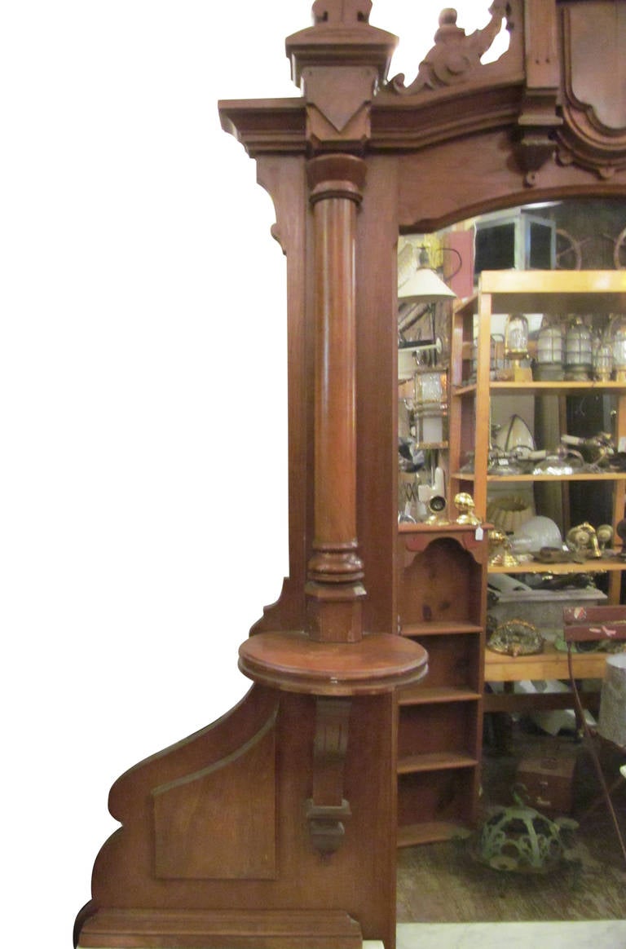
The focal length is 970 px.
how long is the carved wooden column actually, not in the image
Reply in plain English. Roughly 3.3 ft.
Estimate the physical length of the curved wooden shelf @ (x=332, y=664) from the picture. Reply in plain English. Around 1.2 ft long.
